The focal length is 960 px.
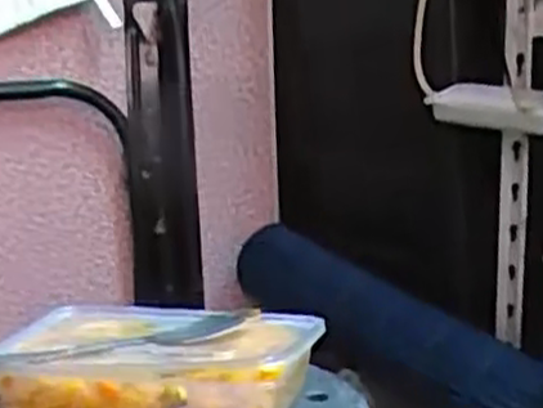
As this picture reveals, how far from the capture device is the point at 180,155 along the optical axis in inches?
41.04

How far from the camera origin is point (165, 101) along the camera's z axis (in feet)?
3.421

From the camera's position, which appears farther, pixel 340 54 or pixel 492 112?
pixel 340 54

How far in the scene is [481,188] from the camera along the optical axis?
905 mm

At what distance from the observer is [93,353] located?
49.7cm

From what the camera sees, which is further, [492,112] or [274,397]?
[492,112]

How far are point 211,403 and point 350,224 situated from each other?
597 mm

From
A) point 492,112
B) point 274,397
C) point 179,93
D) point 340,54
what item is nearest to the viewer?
point 274,397

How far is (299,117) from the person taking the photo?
3.569ft

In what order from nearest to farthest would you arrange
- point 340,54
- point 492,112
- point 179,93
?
point 492,112 < point 340,54 < point 179,93

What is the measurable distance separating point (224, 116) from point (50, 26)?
0.220 meters

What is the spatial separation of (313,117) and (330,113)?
2.9cm

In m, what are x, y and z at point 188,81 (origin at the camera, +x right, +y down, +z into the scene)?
(-0.091, -0.132, 1.056)

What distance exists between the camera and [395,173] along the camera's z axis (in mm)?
958

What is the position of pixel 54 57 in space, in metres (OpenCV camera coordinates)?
(-0.218, -0.147, 0.971)

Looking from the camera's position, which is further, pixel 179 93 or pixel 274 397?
pixel 179 93

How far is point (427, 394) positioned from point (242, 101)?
39.9cm

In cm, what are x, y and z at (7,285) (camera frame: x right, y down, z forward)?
(-27.7, 8.5, 98.8)

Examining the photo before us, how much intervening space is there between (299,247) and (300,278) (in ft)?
0.122

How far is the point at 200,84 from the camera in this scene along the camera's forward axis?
1056 millimetres

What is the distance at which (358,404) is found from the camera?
1.734 feet

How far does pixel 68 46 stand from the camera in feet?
3.206

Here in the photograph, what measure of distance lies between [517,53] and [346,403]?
465 millimetres
